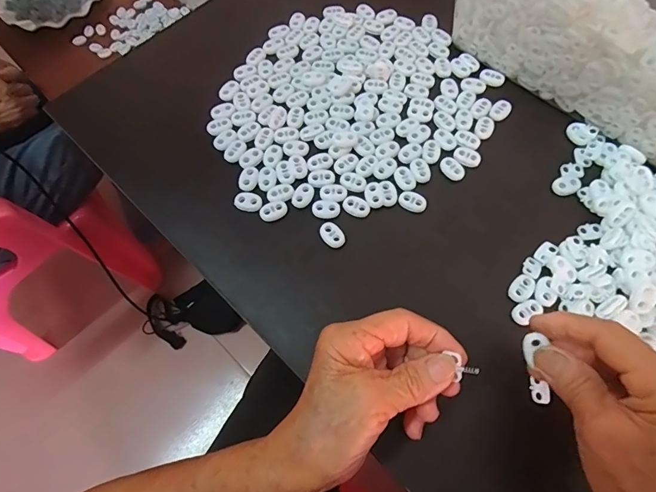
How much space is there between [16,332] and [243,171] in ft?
3.044

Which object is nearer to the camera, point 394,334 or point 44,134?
point 394,334

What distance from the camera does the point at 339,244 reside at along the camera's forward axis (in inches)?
12.77

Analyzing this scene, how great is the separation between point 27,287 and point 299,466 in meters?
1.220

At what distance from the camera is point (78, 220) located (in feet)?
2.822

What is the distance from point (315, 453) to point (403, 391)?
56 millimetres

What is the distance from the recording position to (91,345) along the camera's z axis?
111.7 cm

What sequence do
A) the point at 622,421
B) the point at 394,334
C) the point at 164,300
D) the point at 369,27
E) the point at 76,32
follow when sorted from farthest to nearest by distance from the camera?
1. the point at 164,300
2. the point at 76,32
3. the point at 369,27
4. the point at 394,334
5. the point at 622,421

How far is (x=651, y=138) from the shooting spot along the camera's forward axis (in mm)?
325

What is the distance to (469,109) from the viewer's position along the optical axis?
0.369m

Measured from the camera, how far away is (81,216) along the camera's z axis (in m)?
0.858

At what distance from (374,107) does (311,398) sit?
10.09 inches

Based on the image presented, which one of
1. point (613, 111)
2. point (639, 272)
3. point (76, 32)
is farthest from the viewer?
point (76, 32)

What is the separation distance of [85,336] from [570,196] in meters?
1.192

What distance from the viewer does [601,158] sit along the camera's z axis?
0.340 meters

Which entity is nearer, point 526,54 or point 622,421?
point 622,421

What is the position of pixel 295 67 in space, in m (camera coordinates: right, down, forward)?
(-0.031, -0.171, 0.392)

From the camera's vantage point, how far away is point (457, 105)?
14.58 inches

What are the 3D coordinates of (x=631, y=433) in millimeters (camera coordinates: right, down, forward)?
(138, 85, 187)

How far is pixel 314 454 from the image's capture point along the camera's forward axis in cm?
21.6

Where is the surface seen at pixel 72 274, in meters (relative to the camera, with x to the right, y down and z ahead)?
(-0.721, 0.080, 1.182)

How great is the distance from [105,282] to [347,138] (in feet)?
3.788

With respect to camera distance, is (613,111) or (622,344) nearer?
(622,344)
